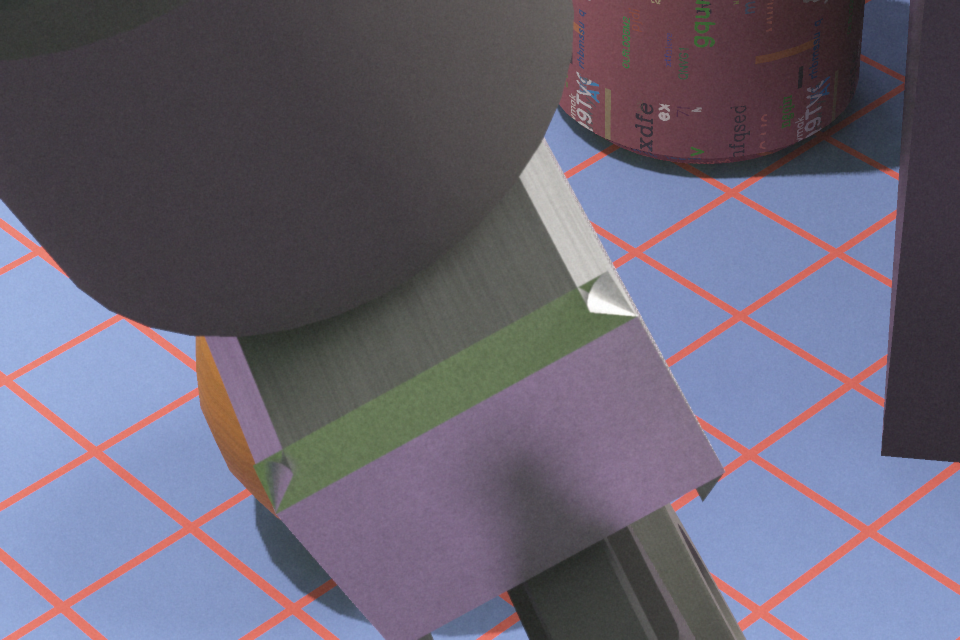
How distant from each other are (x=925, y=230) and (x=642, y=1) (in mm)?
115

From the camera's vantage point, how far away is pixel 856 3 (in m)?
0.64

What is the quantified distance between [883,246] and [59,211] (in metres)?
0.39

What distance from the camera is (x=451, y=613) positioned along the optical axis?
289 mm

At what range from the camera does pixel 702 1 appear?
610mm

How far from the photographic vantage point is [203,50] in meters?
0.23

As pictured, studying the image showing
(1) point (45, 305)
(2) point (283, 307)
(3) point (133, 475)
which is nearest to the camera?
(2) point (283, 307)

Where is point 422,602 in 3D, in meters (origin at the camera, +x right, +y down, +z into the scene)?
(-0.006, 0.030, 0.286)

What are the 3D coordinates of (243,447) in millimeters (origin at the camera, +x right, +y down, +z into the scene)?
(-45, 24, 514)

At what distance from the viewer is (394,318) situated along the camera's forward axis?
10.54 inches

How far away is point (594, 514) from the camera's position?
285 millimetres

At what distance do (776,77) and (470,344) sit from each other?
37.4 centimetres

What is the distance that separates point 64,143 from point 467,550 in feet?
0.22

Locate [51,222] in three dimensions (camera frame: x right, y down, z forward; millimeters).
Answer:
(-41, -9, 260)

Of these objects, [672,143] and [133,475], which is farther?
[672,143]

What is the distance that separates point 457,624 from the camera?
52.9 centimetres

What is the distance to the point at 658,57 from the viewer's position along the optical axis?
62.2 cm

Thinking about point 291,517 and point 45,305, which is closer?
point 291,517

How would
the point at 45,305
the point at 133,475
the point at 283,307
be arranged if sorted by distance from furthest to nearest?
the point at 45,305
the point at 133,475
the point at 283,307

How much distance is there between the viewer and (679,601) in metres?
0.38

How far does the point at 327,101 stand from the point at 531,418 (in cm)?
4.3

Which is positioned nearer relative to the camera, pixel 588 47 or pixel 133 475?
pixel 133 475

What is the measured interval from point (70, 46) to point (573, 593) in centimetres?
9.2
